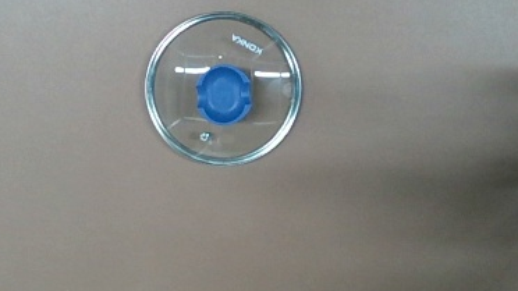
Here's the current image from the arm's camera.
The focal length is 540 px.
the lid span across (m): 0.175
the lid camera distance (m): 0.550
